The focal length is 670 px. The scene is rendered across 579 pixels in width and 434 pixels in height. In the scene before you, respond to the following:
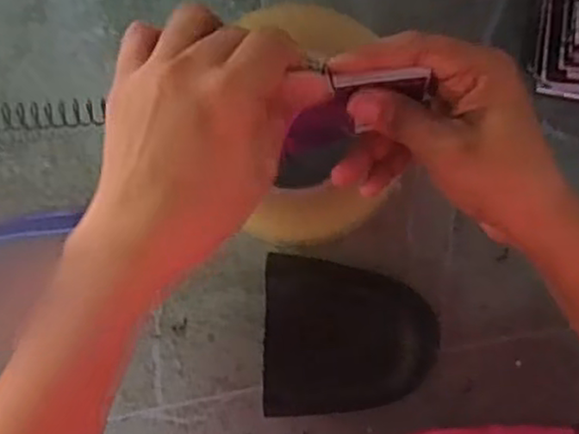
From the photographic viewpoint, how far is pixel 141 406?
1.439 ft

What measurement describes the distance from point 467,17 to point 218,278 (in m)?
0.227

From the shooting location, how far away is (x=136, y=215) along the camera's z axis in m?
0.264

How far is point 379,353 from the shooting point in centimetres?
39.8

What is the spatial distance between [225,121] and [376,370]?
0.201 meters

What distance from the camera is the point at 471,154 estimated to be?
29.9cm

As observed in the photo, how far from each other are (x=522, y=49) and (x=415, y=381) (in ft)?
0.714

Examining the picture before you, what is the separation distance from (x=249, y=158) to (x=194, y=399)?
0.219 meters

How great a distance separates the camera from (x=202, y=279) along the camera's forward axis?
0.439 meters

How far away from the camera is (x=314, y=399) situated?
15.43 inches

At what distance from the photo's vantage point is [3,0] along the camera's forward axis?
18.43 inches

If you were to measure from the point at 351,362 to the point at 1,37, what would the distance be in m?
0.303

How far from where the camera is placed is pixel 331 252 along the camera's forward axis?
1.412 feet

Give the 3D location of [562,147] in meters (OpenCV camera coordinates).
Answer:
(0.177, -0.043, 0.433)

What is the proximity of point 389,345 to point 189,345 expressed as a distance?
13.1 centimetres

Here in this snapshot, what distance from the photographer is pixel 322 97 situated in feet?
1.018

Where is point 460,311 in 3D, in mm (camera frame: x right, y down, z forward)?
(112, 62, 424)

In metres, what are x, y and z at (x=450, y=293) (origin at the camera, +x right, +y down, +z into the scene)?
(0.105, 0.051, 0.425)
